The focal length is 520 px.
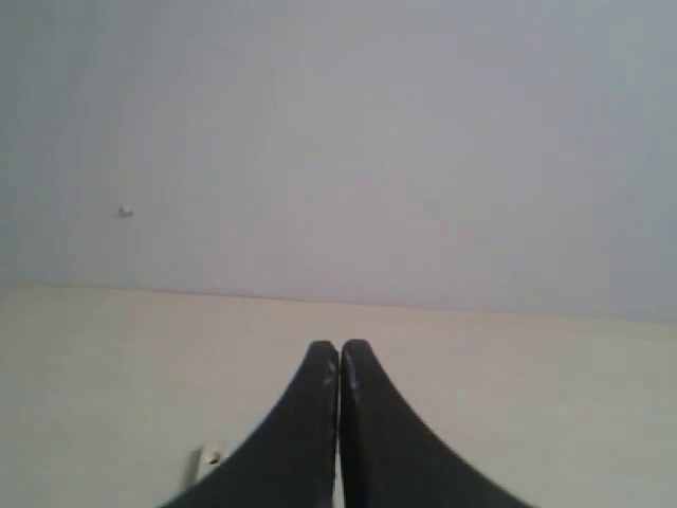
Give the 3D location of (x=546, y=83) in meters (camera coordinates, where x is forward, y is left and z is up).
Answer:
(0.556, -0.222, 0.159)

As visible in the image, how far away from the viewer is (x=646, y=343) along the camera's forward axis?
61.3 centimetres

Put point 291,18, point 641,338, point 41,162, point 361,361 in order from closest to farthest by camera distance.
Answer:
point 361,361, point 291,18, point 641,338, point 41,162

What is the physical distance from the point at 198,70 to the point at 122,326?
1.105 ft

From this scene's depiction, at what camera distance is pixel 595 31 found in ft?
1.73

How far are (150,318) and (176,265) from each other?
87 millimetres

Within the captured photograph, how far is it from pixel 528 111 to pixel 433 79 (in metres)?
0.11

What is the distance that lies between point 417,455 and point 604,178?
59.5 centimetres

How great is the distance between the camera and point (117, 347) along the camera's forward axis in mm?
633

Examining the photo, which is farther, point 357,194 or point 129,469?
point 357,194

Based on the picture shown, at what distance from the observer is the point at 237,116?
2.093ft

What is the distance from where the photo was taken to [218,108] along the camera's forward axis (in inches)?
25.13

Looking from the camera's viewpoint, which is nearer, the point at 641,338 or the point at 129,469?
the point at 129,469

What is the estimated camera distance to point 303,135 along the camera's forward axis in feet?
2.07

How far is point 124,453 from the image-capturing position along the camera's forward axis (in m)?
0.48

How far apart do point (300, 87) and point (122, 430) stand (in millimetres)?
409

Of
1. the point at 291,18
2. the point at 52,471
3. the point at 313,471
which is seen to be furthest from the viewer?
the point at 291,18

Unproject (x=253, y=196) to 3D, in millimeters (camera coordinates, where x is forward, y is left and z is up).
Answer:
(677, 109, 48)

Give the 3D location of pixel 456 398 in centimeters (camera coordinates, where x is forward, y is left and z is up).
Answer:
(53.7, -12.2, -16.9)

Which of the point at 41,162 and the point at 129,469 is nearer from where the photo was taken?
the point at 129,469

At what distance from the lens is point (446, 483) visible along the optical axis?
6.6 centimetres

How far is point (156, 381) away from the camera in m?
0.57

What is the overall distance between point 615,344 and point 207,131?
55.0 centimetres
